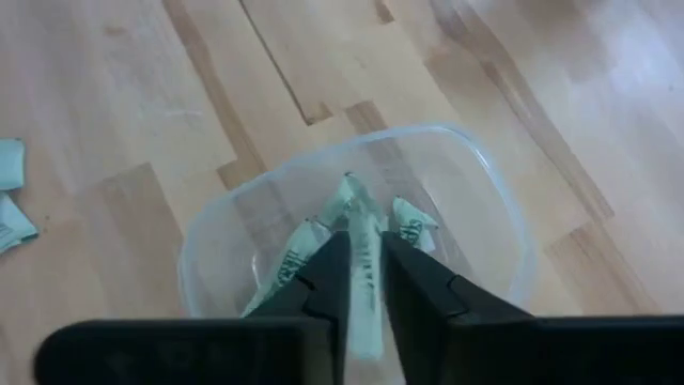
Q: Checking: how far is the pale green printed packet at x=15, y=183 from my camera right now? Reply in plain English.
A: Along the camera's viewing axis, the pale green printed packet at x=15, y=183 is 17.6 cm out.
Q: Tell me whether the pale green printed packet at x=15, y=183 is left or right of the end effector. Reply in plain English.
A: From the hand's current position, the pale green printed packet at x=15, y=183 is to the left.
